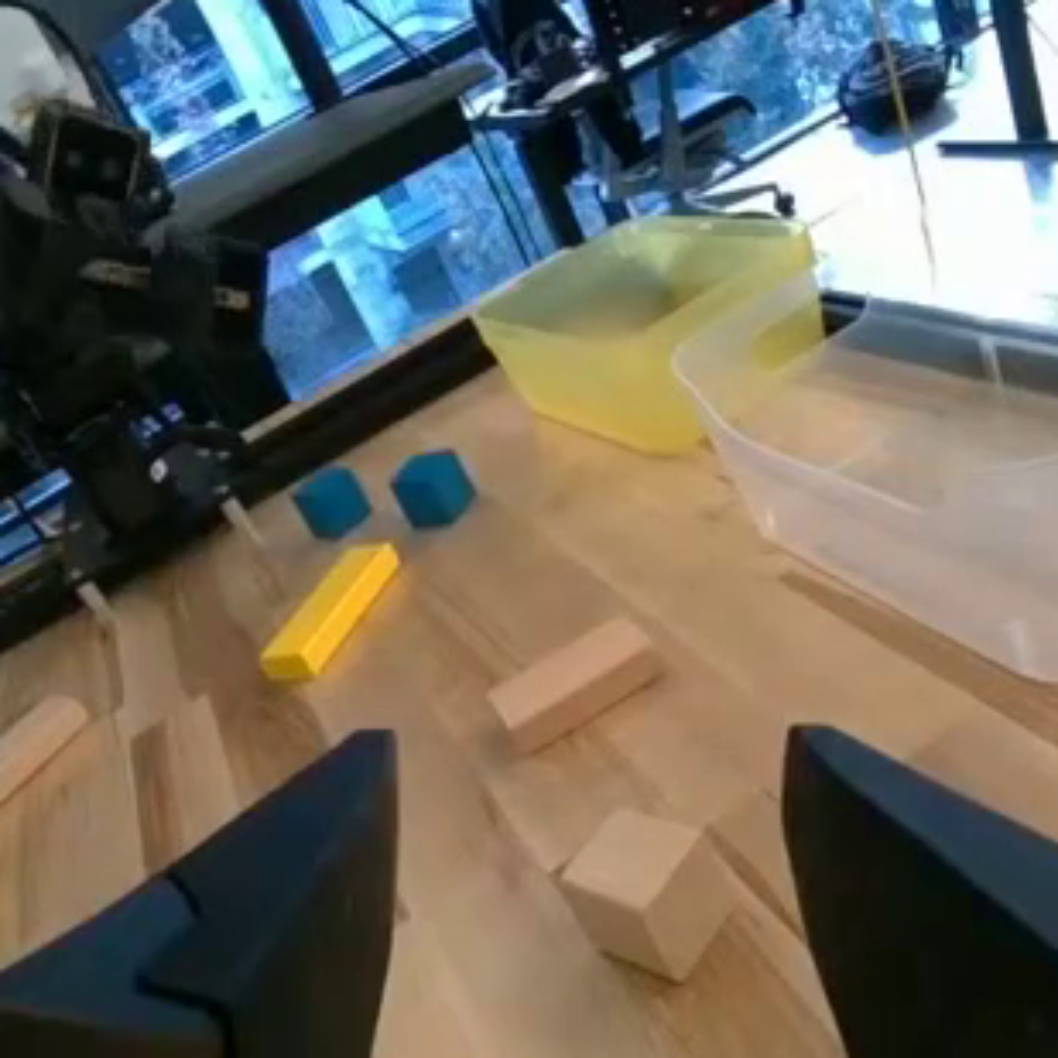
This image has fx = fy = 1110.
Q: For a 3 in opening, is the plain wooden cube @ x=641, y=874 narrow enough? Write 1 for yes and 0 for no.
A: 1
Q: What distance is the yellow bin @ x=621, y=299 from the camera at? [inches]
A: 28.9 in
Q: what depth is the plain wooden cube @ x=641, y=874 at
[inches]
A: 11.5 in
